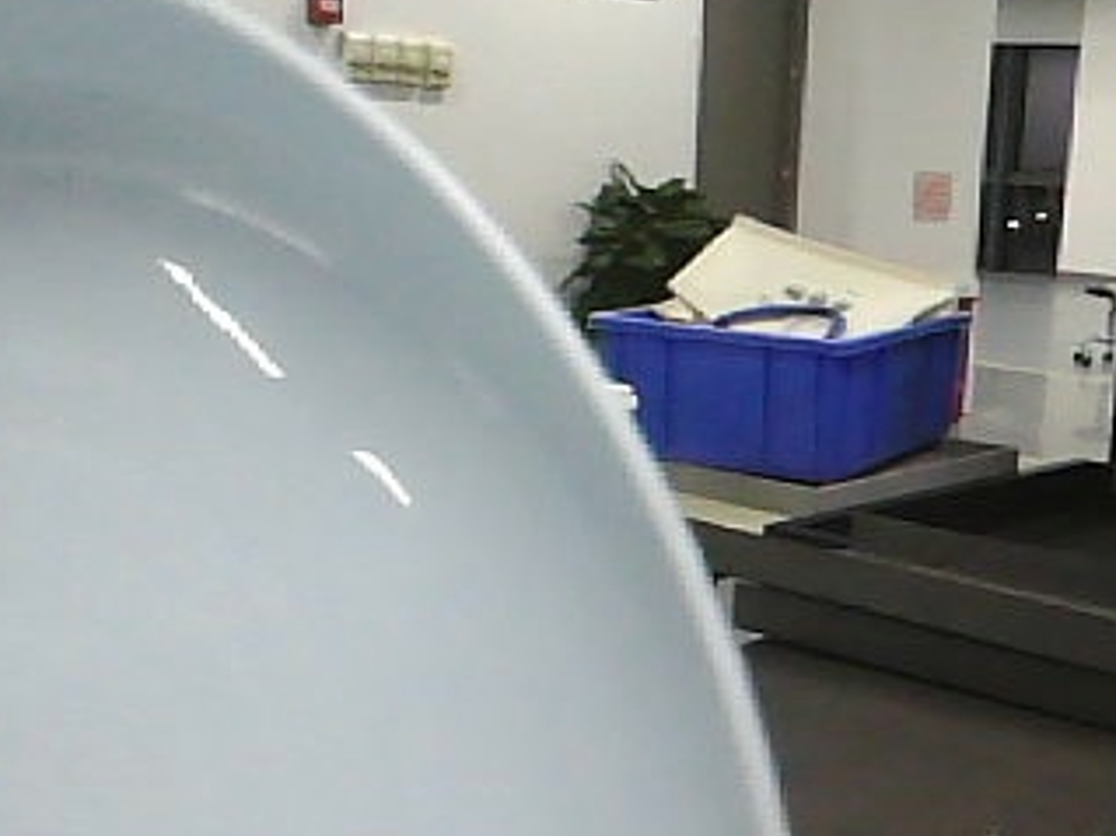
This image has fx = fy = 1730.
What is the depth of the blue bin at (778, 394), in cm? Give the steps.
True size ≈ 15.4 cm
Edges: (776, 476), (780, 333)
Size in pixels = √((780 − 776)² + (476 − 333)²) = 143 px
Depth = focal length × true size / size in pixels = 1730 × 15.4 / 143 = 186.3 cm
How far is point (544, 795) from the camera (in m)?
0.155
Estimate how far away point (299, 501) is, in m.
0.166
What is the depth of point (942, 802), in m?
1.021
